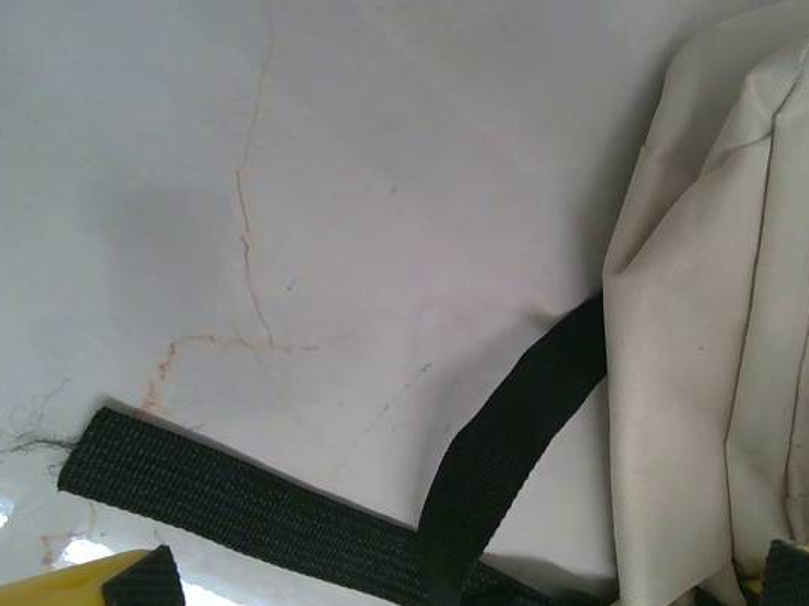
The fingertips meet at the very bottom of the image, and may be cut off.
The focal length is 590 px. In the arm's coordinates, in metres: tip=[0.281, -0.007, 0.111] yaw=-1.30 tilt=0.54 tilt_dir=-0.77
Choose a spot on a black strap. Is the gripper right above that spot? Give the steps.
Black strap: at (278, 509)
Where the gripper would land: (322, 424)
Gap right in the image ≈ -0.015 m
Gap up in the image ≈ -0.024 m
Image right, in the arm's axes = (cos(yaw), sin(yaw)) = (cos(-1.30), sin(-1.30)) = (0.267, -0.964)
Image up, in the arm's axes = (-sin(yaw), cos(yaw)) = (0.964, 0.267)
Move = gap right * image right + gap up * image up = -0.015 * (0.267, -0.964) + (-0.024) * (0.964, 0.267) = (-0.027, 0.008) m
New position = tip + move = (0.281, -0.007) + (-0.027, 0.008) = (0.254, 0.001) m
Length of the move = sqrt((-0.027)^2 + 0.008^2) = 0.028 m
Lined up (within 0.02 m)? 0.028 >= 0.02, so no
